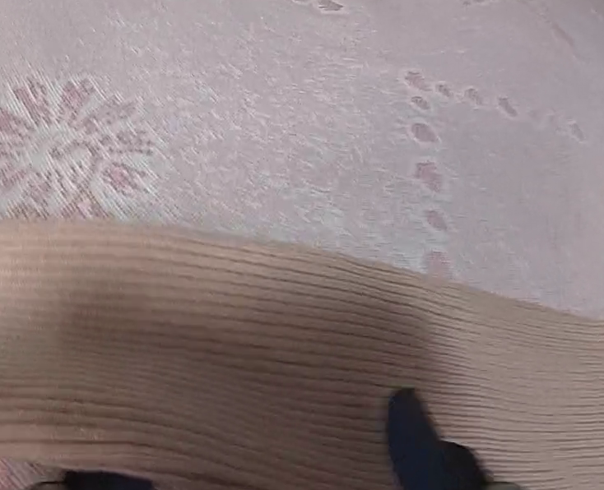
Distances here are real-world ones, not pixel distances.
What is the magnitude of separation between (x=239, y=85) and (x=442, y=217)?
0.104 meters

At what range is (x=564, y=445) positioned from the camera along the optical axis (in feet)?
0.493

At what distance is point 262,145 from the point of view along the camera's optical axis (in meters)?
0.197

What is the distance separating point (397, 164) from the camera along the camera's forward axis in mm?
218

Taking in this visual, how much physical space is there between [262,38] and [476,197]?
0.131 meters

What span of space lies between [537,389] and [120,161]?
0.167 m

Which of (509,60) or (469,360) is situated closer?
(469,360)

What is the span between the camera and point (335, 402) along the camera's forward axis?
131 mm

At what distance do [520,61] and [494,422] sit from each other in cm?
29.9

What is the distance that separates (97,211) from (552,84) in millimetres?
341

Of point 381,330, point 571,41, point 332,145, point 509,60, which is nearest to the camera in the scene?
point 381,330

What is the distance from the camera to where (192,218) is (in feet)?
0.542

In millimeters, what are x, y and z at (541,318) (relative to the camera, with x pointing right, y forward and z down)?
(94, 183, 28)

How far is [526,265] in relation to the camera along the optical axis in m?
0.208

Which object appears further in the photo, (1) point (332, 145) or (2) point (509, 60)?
(2) point (509, 60)

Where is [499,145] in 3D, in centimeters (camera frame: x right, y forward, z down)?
(10.6, 25.7, -5.4)

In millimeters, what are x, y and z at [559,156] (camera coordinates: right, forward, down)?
(156, 278, -55)

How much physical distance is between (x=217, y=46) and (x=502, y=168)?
0.502ft

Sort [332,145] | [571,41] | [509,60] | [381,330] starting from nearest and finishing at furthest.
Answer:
[381,330] → [332,145] → [509,60] → [571,41]

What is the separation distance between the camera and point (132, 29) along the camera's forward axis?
0.705ft

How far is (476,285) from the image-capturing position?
19.1 centimetres

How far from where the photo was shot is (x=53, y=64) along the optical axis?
185 millimetres

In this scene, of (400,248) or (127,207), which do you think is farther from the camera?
(400,248)
